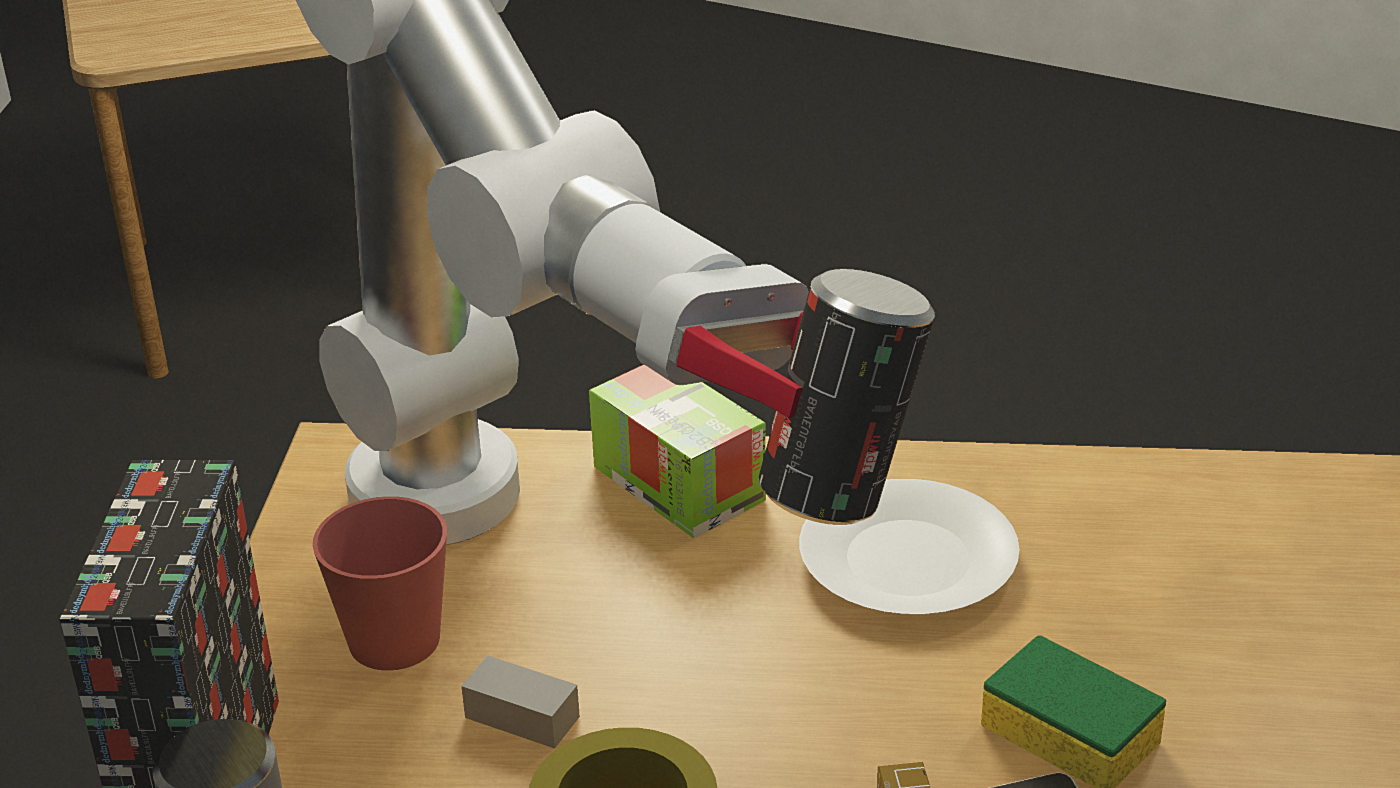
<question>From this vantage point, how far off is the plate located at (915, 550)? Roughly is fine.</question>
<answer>1.4 metres</answer>
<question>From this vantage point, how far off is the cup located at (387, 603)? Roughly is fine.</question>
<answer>1.3 metres</answer>
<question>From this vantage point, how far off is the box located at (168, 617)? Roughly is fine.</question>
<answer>1.1 metres</answer>
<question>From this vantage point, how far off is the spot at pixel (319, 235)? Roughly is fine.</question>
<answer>3.1 metres</answer>
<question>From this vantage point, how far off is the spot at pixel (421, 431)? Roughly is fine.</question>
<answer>1.4 metres</answer>
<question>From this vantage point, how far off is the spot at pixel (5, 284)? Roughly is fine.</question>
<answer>3.0 metres</answer>
